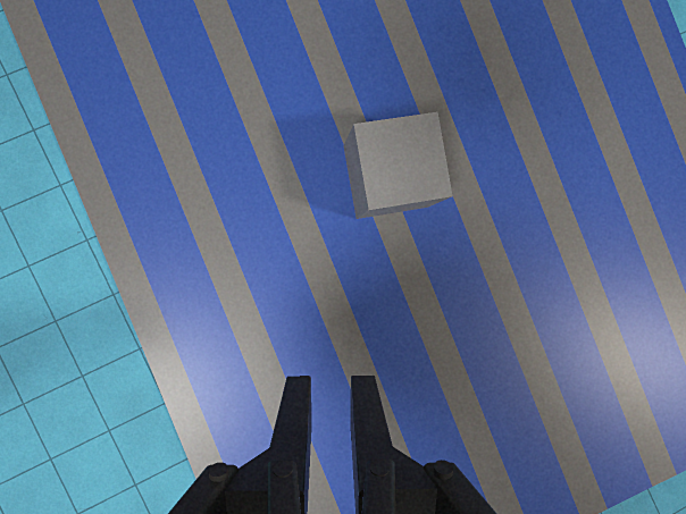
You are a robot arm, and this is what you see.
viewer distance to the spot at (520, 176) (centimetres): 25.4
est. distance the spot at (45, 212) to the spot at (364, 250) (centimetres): 15.1
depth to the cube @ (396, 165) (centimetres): 20.8
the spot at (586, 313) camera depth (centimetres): 25.6
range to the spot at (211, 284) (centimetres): 23.4
